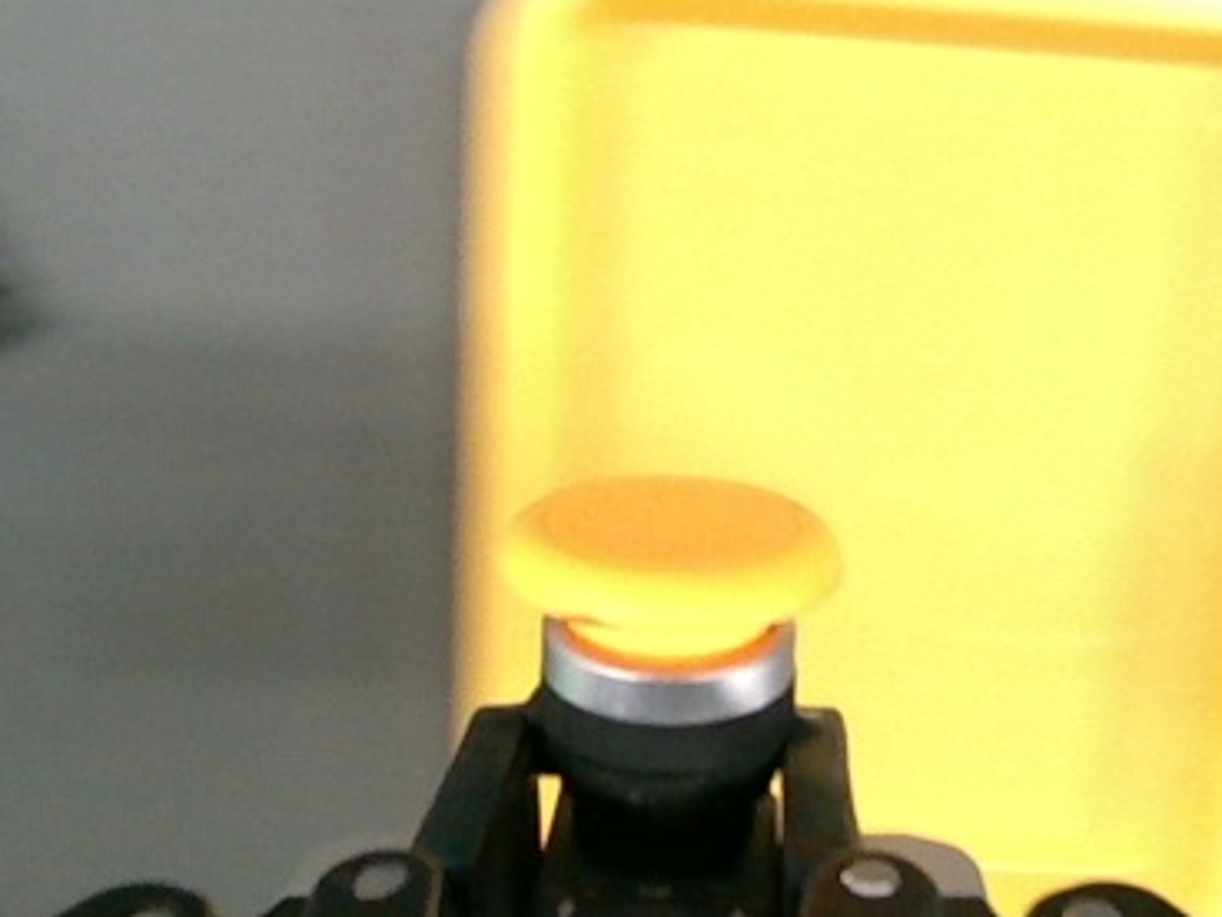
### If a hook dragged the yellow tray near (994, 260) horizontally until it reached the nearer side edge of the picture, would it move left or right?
right

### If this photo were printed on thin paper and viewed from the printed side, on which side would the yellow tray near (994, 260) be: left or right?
right

